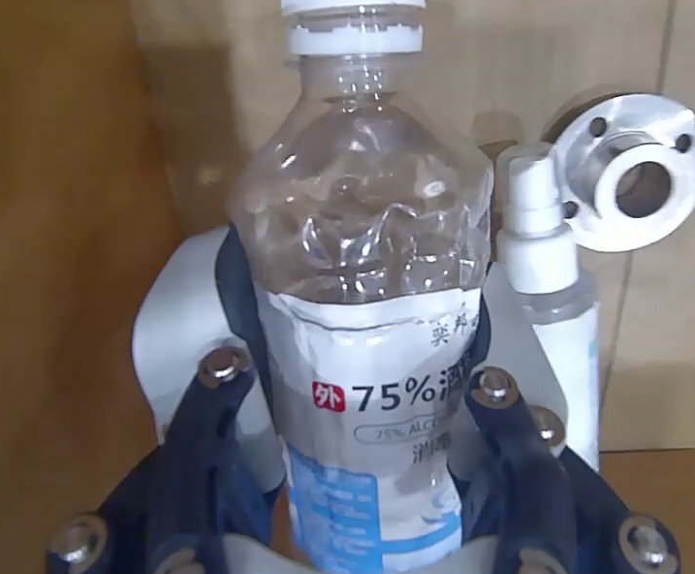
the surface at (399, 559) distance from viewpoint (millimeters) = 121
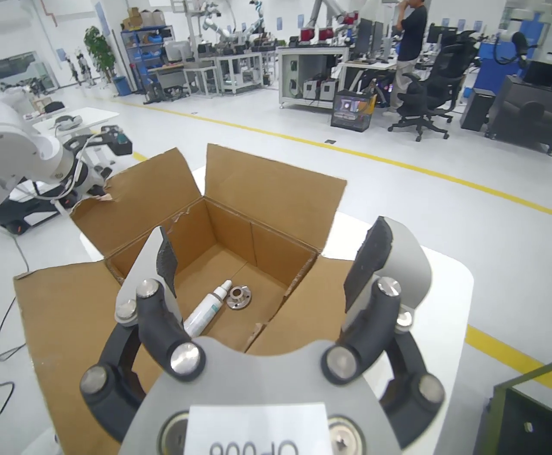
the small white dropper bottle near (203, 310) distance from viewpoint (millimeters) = 404
